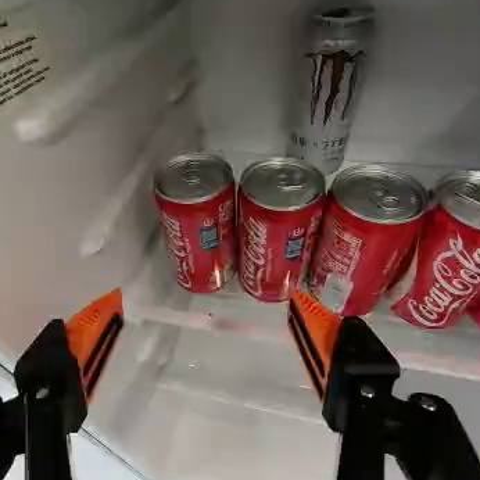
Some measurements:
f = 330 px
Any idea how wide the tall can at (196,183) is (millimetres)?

Probably around 50 millimetres.

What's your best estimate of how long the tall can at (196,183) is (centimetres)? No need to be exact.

I'd guess 11 centimetres.

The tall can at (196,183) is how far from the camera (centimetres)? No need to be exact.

That's 22 centimetres.

